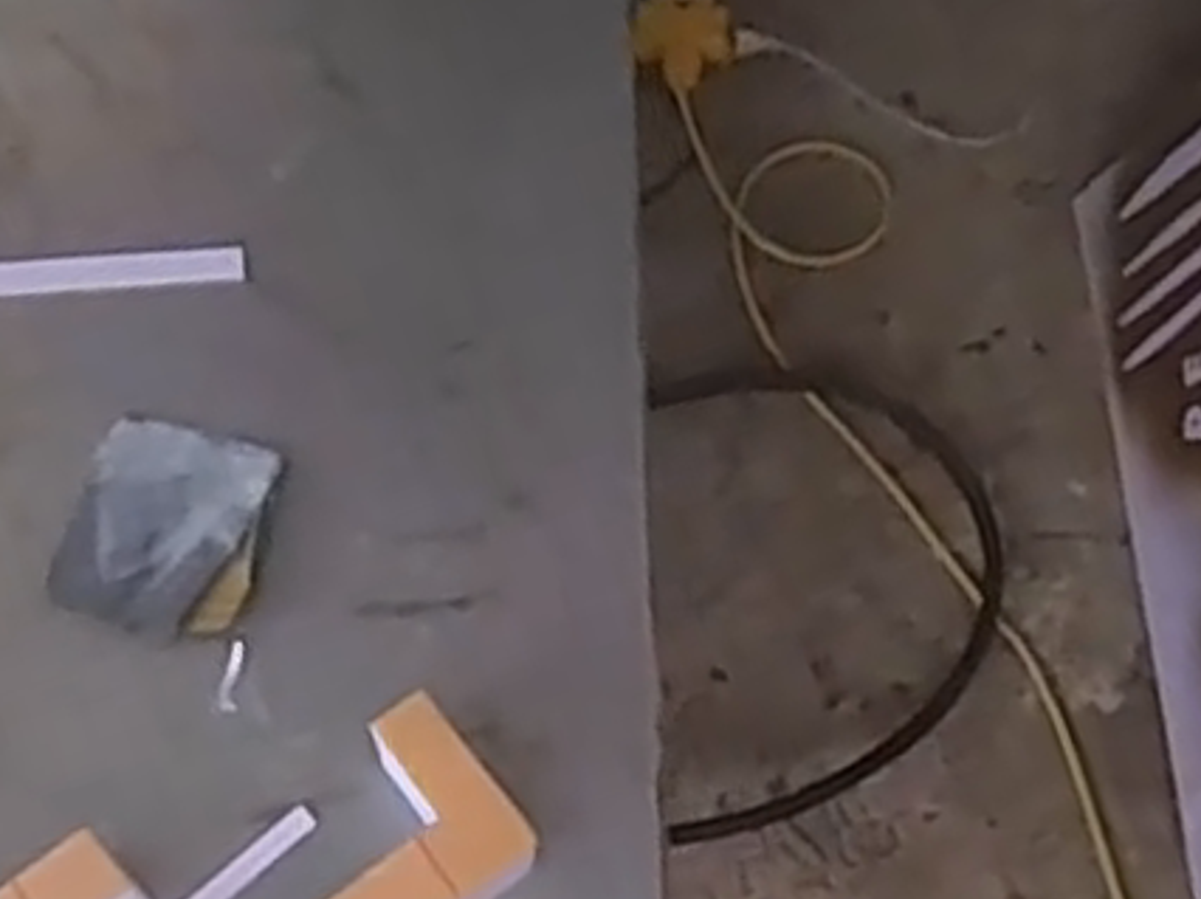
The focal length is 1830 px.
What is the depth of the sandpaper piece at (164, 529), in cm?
58.1
